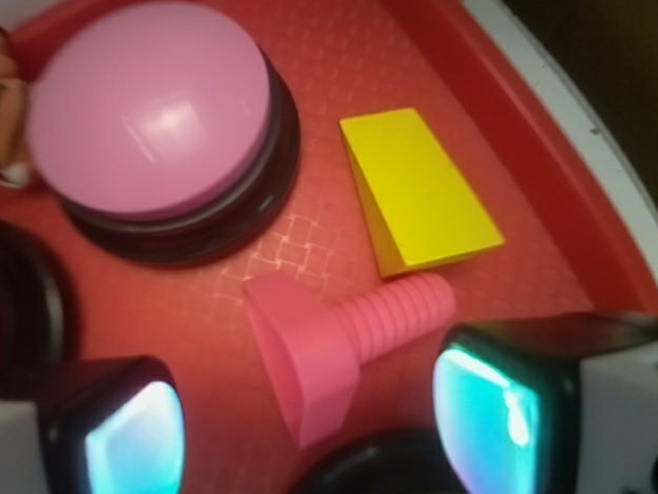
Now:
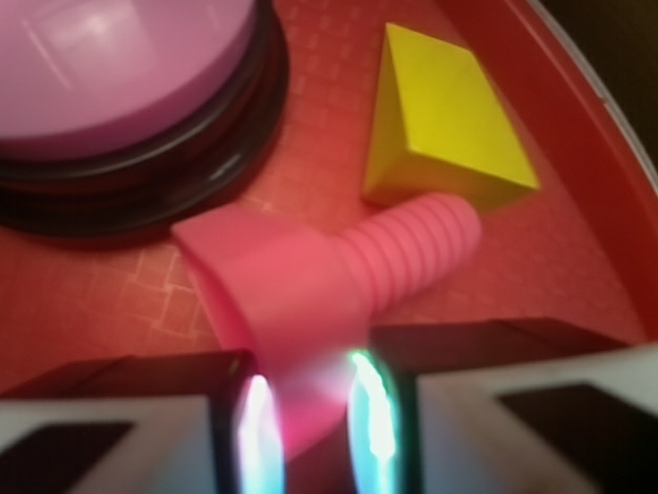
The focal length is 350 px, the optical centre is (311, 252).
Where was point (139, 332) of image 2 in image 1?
[197, 324]
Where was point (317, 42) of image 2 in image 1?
[327, 108]
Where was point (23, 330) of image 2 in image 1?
[123, 321]
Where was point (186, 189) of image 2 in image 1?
[227, 232]
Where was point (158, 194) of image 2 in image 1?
[209, 235]
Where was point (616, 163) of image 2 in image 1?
[580, 197]
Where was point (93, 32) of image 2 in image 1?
[167, 142]
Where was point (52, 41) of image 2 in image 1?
[142, 149]
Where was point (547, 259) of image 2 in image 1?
[515, 279]
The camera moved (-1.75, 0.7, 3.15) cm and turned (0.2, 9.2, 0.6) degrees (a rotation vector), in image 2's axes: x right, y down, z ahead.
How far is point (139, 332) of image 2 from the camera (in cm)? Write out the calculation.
In image 1: (197, 324)
Lens distortion: small
Without the rotation = (197, 324) rotated by (-0.2, -9.2, -0.6) degrees = (132, 332)
Parallax in x = 132 - 139 = -7 px, too small to triangulate
Estimated depth: about 7.5 cm
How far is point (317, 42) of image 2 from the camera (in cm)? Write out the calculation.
In image 1: (327, 108)
Lens distortion: small
Without the rotation = (327, 108) rotated by (-0.2, -9.2, -0.6) degrees = (269, 109)
Parallax in y = 109 - 42 = 67 px
Pixels from centre = 109 - 252 = -143 px
Depth = (focal length * move down - pixels from centre * move ahead) / parallax = (350 * 0.7 - (-143) * 3.15) / 67 = (245 - (-450.45)) / 67 = 695.45 / 67 = 10.4 cm
